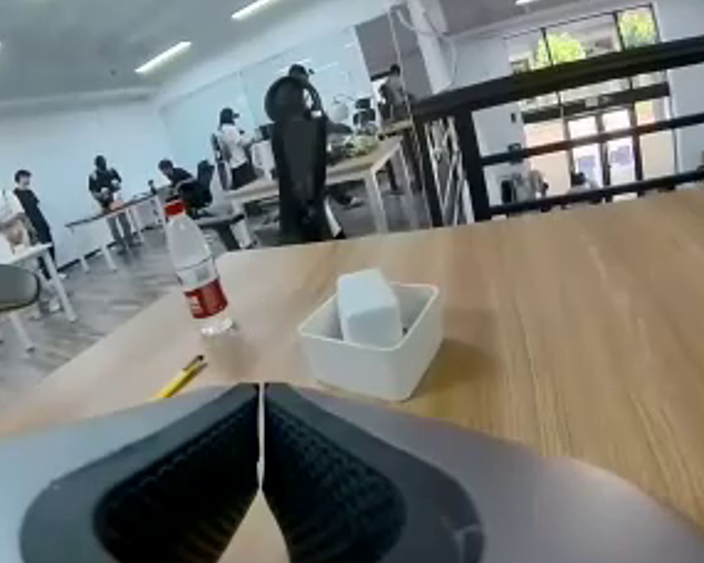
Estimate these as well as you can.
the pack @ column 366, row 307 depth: 37.7 cm
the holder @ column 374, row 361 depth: 37.1 cm
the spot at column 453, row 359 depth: 42.4 cm
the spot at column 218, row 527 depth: 9.2 cm
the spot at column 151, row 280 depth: 337.0 cm
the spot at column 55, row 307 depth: 317.1 cm
